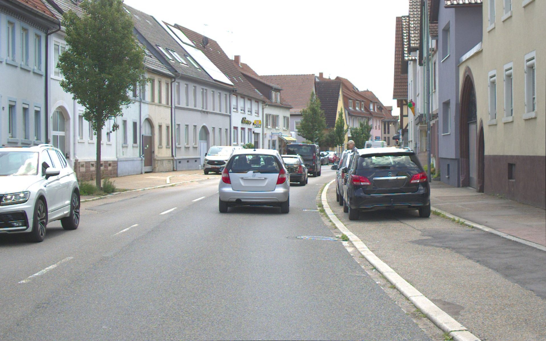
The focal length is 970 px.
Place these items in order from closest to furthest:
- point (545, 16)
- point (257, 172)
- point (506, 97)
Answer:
point (545, 16), point (257, 172), point (506, 97)

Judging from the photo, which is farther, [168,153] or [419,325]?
[168,153]

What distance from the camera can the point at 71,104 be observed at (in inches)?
1705

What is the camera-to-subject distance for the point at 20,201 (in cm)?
1599

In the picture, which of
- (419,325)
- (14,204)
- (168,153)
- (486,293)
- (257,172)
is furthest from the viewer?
(168,153)

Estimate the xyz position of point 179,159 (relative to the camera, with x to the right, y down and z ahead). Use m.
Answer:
(-6.47, -0.52, 68.39)

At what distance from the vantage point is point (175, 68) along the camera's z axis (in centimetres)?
6808

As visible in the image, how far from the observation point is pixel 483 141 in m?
33.2

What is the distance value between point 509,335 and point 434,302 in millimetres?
1884

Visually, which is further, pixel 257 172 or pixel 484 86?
pixel 484 86

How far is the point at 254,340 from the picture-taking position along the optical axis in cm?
804

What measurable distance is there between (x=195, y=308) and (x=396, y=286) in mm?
2844

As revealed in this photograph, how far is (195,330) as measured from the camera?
8.42m

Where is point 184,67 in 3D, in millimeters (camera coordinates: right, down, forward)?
(-6185, -7098, 69581)

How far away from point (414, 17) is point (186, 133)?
19057 millimetres

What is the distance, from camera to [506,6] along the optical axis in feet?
86.7

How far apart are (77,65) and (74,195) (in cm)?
2000

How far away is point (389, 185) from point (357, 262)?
281 inches

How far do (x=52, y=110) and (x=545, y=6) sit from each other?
79.1ft

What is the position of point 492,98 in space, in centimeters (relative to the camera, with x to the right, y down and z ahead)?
(657, -202, 2885)

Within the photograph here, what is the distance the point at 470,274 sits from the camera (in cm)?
1188

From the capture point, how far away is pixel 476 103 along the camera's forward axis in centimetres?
3398

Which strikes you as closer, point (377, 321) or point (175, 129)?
point (377, 321)
